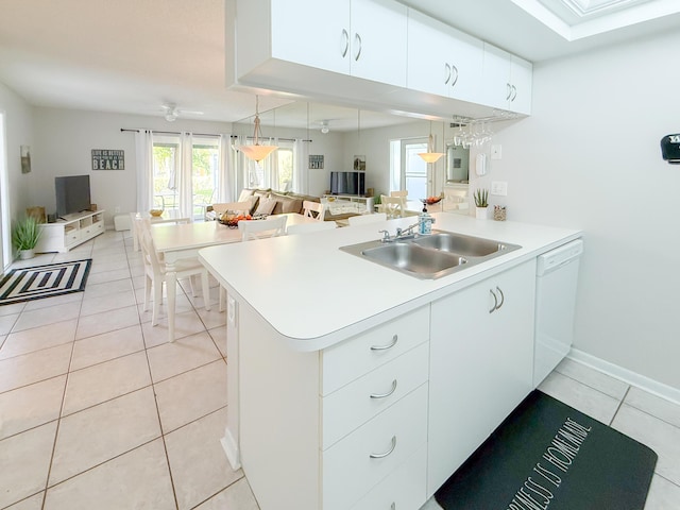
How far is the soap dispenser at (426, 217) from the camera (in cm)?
209.8
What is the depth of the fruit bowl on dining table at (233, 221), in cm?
343.0
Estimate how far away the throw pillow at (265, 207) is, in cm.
595.7
